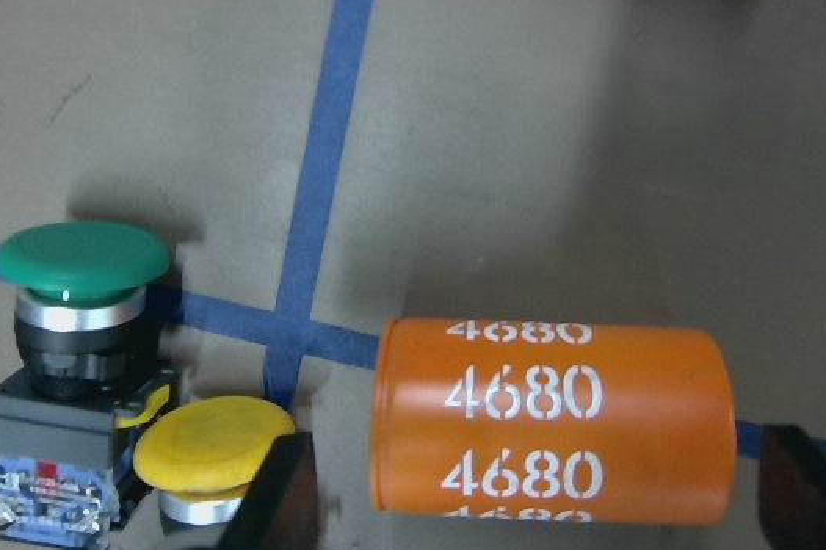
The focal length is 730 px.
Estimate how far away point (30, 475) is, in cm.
17.9
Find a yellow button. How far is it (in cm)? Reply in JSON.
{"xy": [210, 445], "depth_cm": 17.8}
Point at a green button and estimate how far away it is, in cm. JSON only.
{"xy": [74, 262], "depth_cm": 16.9}
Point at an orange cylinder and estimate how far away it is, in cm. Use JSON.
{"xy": [507, 419], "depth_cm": 15.9}
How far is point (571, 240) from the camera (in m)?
0.199
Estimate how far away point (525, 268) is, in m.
0.200
